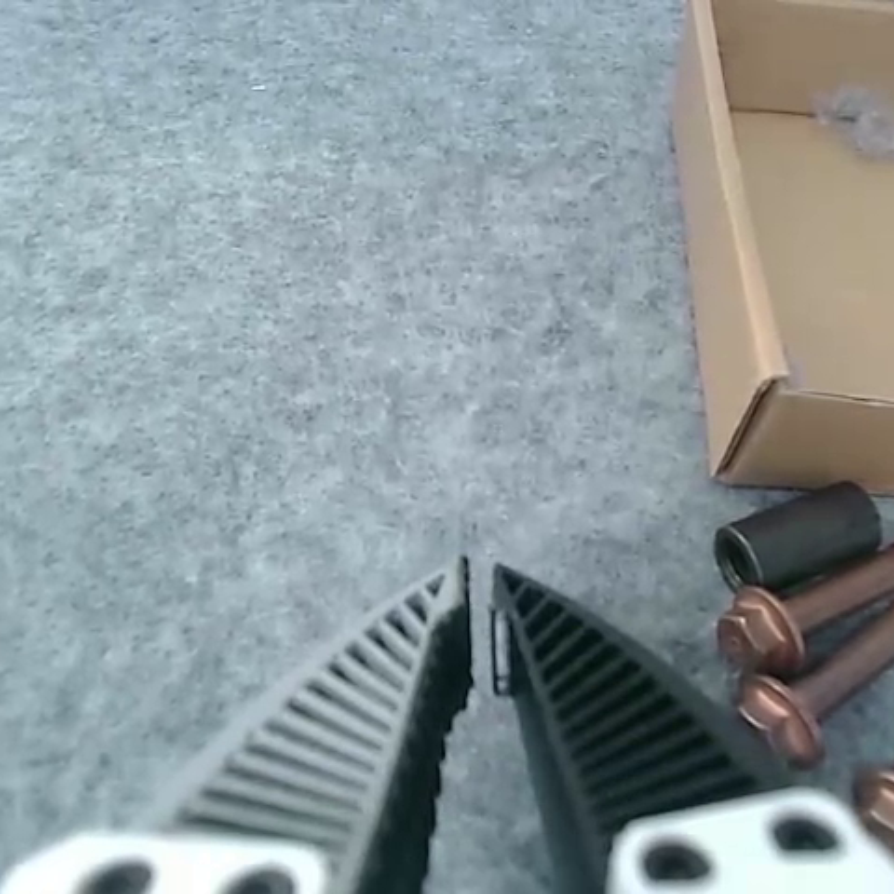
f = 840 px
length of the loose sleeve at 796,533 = 3.3 centimeters
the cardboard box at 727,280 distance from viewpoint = 18.3 centimeters
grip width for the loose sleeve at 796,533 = 1.6 centimeters
